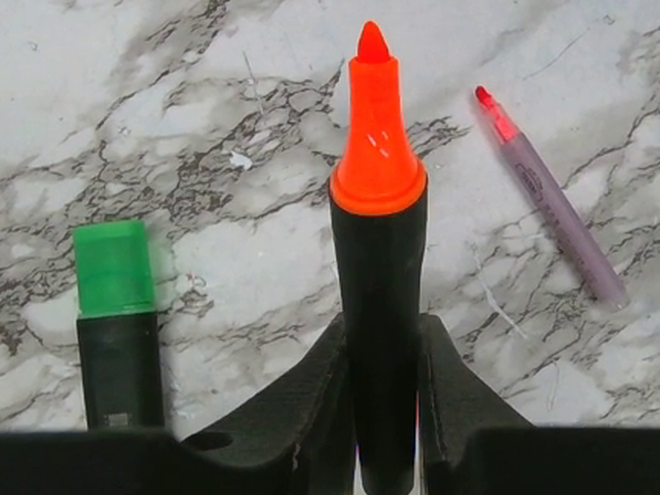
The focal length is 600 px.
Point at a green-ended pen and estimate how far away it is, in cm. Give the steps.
Location: (115, 283)
Edge pixels: (77, 328), (156, 322)
Apparent span = sqrt((156 - 77)**2 + (328 - 322)**2) = 79 px
Physical span ~ 2.7 cm
Depth = focal length * physical span / apparent span = 600 * 2.7 / 79 = 20.5 cm
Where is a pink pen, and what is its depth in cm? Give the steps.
Location: (546, 194)
Edge pixels: (477, 89), (620, 308)
Apparent span = sqrt((620 - 477)**2 + (308 - 89)**2) = 262 px
Physical span ~ 10.5 cm
Depth = focal length * physical span / apparent span = 600 * 10.5 / 262 = 24.0 cm
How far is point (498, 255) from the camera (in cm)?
24.5
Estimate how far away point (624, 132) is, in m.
0.26
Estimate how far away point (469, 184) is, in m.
0.25
